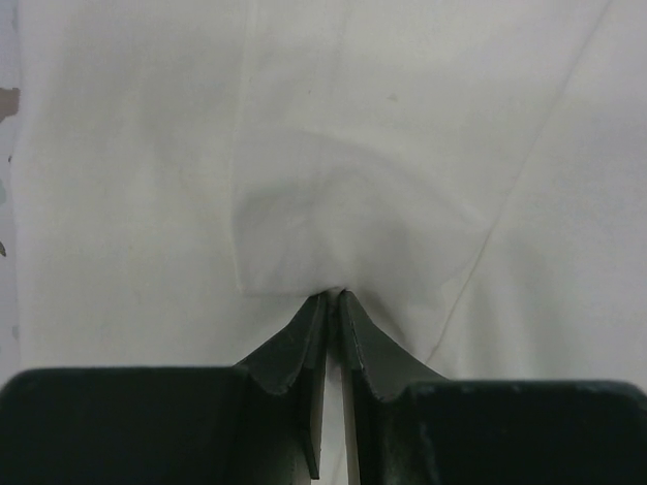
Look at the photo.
1. what depth is the spot at (642, 169) at
Answer in mm. Use a full sentence.
Along the camera's viewing axis, the spot at (642, 169) is 140 millimeters out.
2. Can you tell how far the spot at (351, 312) is from the camera in mm? Use a full sentence.
The depth of the spot at (351, 312) is 117 millimeters.
3. how far the spot at (471, 330) from the spot at (302, 34)
Answer in mm. Use a full sentence.
The estimated distance from the spot at (302, 34) to the spot at (471, 330) is 122 millimeters.
4. What's the distance to the spot at (396, 320) from the camera position in mm? Use a full sentence.
Looking through the camera, the spot at (396, 320) is about 153 millimeters away.
